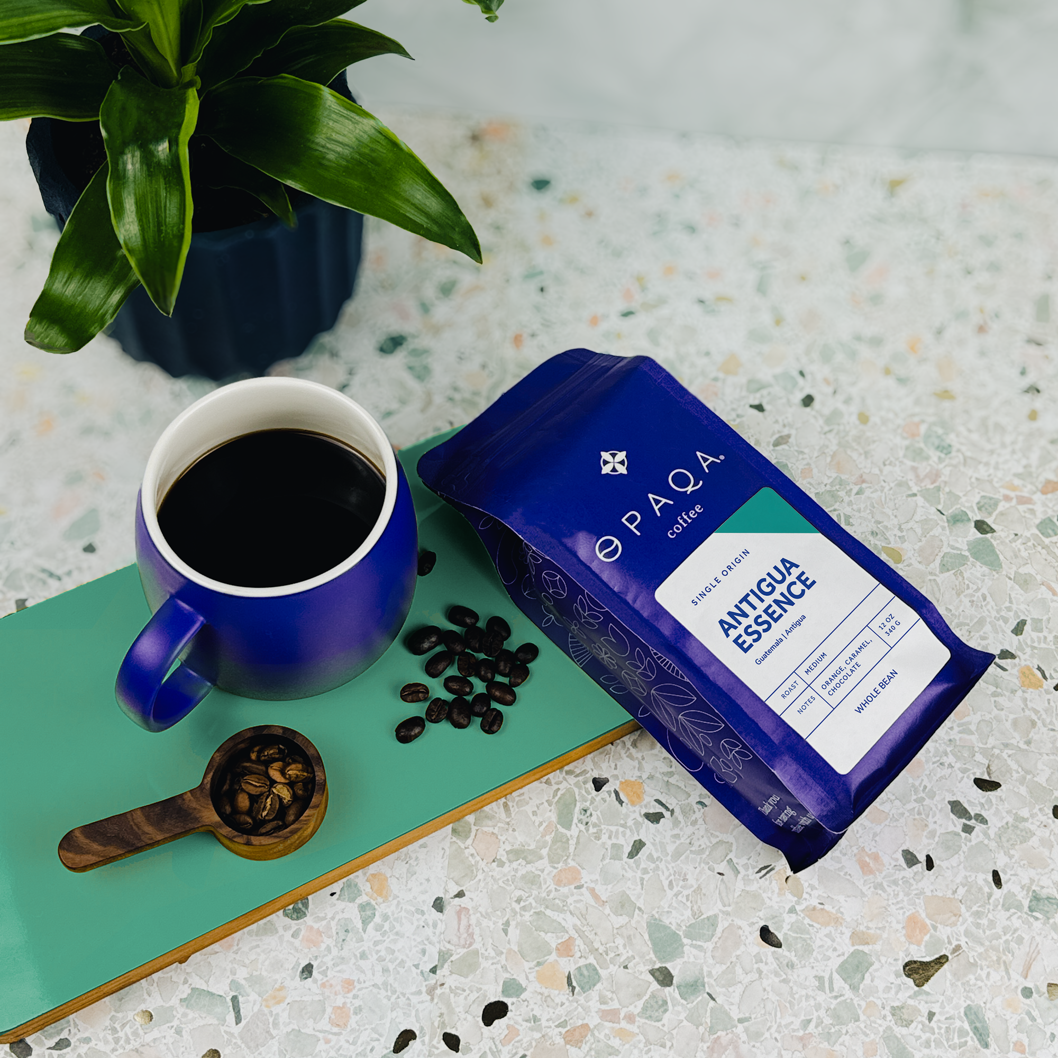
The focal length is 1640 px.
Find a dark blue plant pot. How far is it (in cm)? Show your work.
Pixel: (231, 280)
Edge pixels: (44, 207), (339, 309)
Size in the image = √((339 - 44)² + (309 - 207)²) = 312 px
Actual size ≈ 12.7 cm
Distance = focal length × actual size / size in the image = 1640 × 12.7 / 312 = 66.8 cm
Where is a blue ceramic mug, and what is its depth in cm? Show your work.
Pixel: (264, 616)
Edge pixels: (163, 730), (344, 397)
Size in the image = √((344 - 163)² + (730 - 397)²) = 379 px
Actual size ≈ 13.5 cm
Distance = focal length × actual size / size in the image = 1640 × 13.5 / 379 = 58.4 cm
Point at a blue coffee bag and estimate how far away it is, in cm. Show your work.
Pixel: (707, 594)
Edge pixels: (495, 404), (901, 768)
Size in the image = √((901 - 495)² + (768 - 404)²) = 545 px
Actual size ≈ 21.0 cm
Distance = focal length × actual size / size in the image = 1640 × 21.0 / 545 = 63.2 cm
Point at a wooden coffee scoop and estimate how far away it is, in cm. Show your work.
Pixel: (215, 805)
Edge pixels: (60, 856), (322, 769)
Size in the image = √((322 - 60)² + (856 - 769)²) = 276 px
Actual size ≈ 10.3 cm
Distance = focal length × actual size / size in the image = 1640 × 10.3 / 276 = 61.2 cm
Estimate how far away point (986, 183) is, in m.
0.816
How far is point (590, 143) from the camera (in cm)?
81.0
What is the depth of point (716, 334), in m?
0.774
